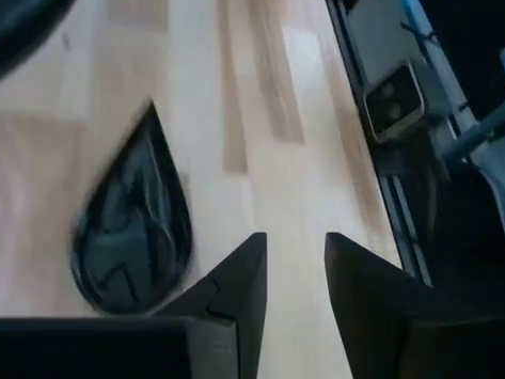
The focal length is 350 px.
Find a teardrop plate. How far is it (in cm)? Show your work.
Location: (131, 223)
Edge pixels: (95, 190), (192, 239)
Size in the image = √((192 - 95)² + (239 - 190)²) = 109 px
Physical size ≈ 5.0 cm
Depth = focal length × physical size / size in the image = 350 × 5.0 / 109 = 16.1 cm
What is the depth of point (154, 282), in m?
0.155
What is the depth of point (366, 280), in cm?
7.4
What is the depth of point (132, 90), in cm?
19.6
